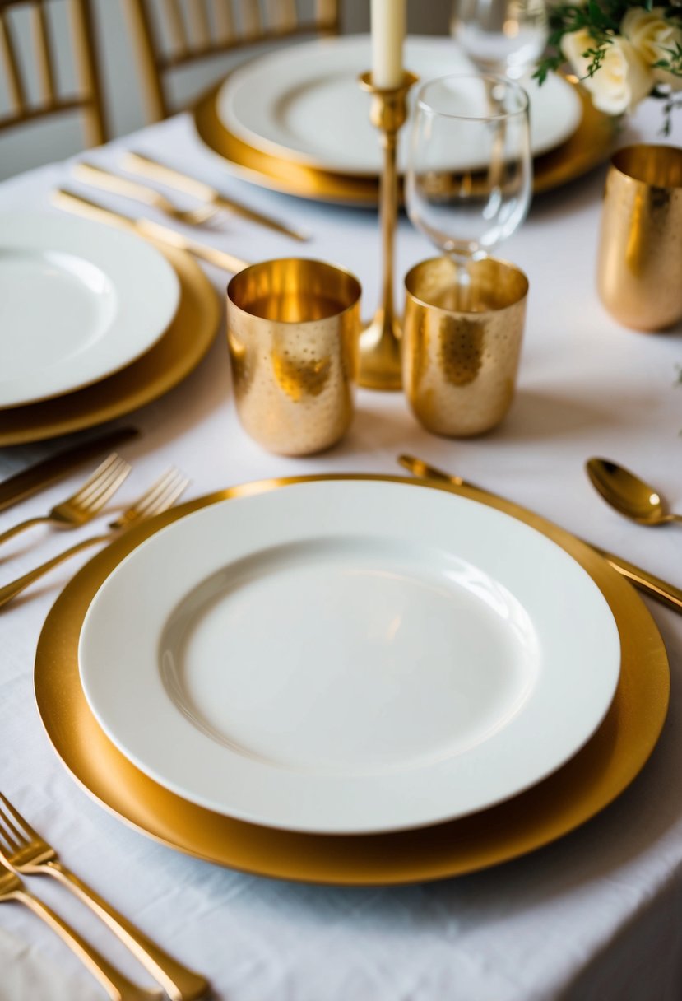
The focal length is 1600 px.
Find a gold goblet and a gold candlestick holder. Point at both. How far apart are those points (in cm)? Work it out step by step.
Gold goblet: pixel (293, 351), depth ≈ 94.2 cm
Gold candlestick holder: pixel (388, 210), depth ≈ 106.0 cm
Gap in the image plane ≈ 12.0 cm
Depth gap = 106.0 − 94.2 = 11.8 cm
Straight-line distance = √(gap in the image plane² + depth gap²) = √(12.0² + 11.8²) = 16.8 cm
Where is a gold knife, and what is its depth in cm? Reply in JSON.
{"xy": [146, 230], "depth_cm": 121.6}
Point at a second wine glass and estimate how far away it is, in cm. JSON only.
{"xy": [468, 165], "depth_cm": 98.0}
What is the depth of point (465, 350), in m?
0.964
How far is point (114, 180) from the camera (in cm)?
127.9
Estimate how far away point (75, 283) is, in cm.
112.5
